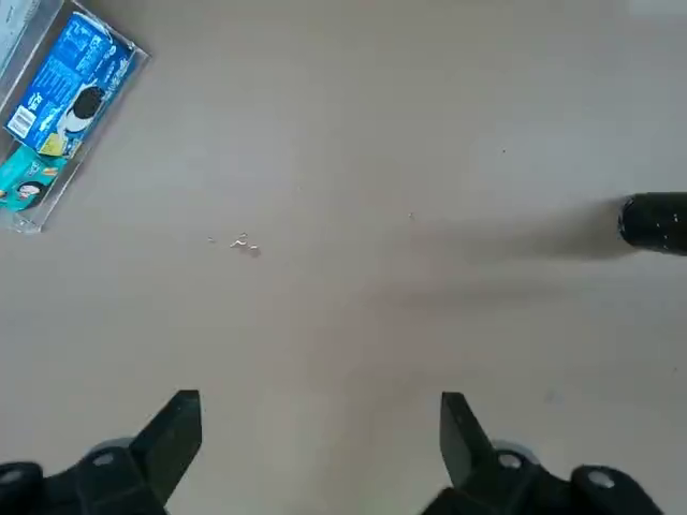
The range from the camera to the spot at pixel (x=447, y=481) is 690 millimetres.
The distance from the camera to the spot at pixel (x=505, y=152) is 611 millimetres.
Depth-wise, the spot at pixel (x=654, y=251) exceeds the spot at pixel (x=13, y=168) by 92 millimetres.
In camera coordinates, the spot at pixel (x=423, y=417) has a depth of 673 millimetres.
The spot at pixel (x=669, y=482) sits 694 millimetres from the camera.
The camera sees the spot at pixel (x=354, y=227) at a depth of 626 millimetres.
